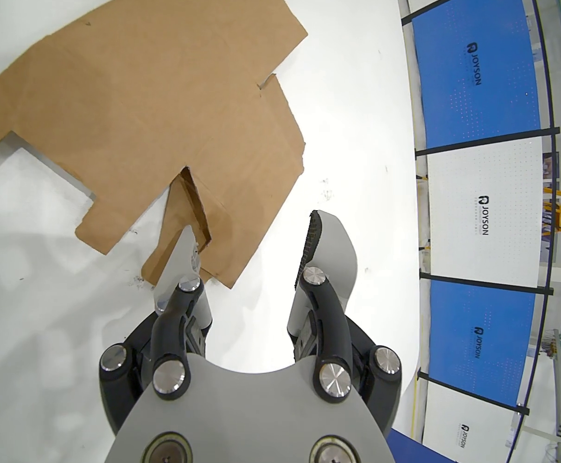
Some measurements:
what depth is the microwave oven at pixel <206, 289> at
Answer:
The camera can't see the microwave oven from here.
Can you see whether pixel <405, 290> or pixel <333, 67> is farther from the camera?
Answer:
Pixel <405, 290> sits farther back.
